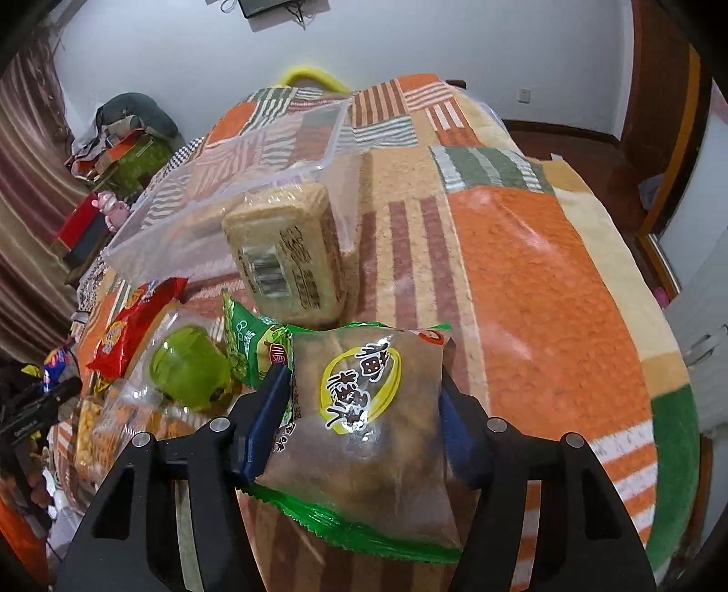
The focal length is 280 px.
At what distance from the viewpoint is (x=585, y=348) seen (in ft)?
0.351

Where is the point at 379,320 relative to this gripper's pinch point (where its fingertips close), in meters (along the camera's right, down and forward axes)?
(0.012, -0.027, 0.029)

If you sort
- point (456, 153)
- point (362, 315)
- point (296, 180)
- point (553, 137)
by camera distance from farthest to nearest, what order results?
point (553, 137)
point (456, 153)
point (362, 315)
point (296, 180)

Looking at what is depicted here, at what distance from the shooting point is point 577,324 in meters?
0.116

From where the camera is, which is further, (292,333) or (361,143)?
(361,143)

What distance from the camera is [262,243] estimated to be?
0.130 meters

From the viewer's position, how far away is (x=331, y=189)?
149mm

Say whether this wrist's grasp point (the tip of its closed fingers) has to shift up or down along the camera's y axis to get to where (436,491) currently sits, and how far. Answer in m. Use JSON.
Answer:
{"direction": "down", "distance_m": 0.027}

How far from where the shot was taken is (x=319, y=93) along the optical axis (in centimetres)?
68.8

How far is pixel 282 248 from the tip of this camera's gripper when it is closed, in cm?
7.3

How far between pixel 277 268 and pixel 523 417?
0.450ft

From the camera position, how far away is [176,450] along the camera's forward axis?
61 millimetres

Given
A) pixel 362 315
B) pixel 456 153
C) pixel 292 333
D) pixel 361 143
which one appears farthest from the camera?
pixel 361 143

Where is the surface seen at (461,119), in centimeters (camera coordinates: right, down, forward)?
(18.4, -32.4, 39.0)

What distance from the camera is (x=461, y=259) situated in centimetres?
16.2

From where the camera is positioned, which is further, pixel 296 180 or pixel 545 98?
pixel 545 98

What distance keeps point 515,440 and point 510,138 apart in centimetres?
49.9

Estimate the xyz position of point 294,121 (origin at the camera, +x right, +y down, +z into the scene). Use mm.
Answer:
(-64, -186, 239)

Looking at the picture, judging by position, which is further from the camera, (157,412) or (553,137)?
(553,137)

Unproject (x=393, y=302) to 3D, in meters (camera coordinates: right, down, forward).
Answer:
(0.022, -0.001, 0.163)

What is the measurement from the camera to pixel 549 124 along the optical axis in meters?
1.169

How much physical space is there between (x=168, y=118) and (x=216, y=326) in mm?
1805

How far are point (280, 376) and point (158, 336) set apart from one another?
4.75 inches

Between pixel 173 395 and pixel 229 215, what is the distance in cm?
10.2

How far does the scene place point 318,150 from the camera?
0.867 ft

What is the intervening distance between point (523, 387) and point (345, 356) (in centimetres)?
8.4

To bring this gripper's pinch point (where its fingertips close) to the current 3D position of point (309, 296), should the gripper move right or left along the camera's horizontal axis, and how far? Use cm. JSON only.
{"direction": "left", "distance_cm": 2.6}
